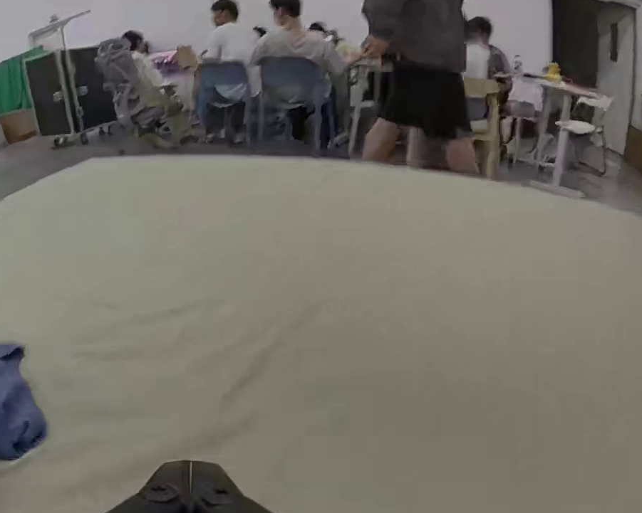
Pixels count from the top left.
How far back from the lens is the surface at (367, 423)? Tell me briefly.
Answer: Close to 34.8 cm.
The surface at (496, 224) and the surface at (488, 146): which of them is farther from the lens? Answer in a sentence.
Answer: The surface at (488, 146) is deeper.
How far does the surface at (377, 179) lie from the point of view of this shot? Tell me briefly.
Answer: Around 100.8 cm.
